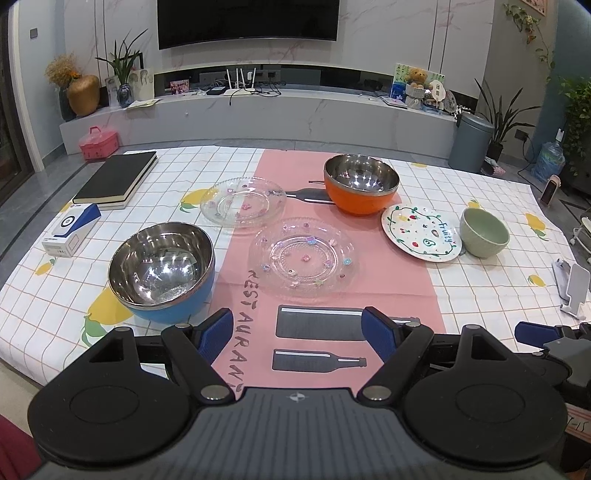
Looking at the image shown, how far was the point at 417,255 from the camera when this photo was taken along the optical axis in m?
0.376

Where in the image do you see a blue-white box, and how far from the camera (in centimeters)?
[72, 229], 35.3 centimeters

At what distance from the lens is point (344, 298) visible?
0.327 meters

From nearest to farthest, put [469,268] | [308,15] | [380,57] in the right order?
1. [469,268]
2. [308,15]
3. [380,57]

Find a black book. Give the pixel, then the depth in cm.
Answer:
(116, 177), 48.5 cm

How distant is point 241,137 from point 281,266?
1530 millimetres

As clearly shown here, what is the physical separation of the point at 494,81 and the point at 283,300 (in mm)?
2289

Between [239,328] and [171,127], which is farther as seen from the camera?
[171,127]

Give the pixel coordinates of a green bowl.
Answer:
(484, 232)

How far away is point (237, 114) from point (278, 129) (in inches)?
10.92

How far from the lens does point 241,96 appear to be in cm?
148.0

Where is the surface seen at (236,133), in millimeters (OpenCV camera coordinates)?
(-386, -735, 1640)

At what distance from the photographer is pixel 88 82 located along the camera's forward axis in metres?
1.366

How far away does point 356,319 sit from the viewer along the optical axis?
1.006 feet

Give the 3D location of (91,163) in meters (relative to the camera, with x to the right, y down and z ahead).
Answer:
(-1.490, -0.615, 1.520)

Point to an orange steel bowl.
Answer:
(360, 184)

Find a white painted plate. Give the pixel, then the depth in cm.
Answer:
(421, 232), 42.2 cm

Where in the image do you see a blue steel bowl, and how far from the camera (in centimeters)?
(162, 271), 29.4 centimeters

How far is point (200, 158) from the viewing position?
59.5 centimetres

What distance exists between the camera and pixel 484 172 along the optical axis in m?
1.540

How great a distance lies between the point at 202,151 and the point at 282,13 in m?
1.330

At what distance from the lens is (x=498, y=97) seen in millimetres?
1483

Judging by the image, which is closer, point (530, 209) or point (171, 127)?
point (530, 209)
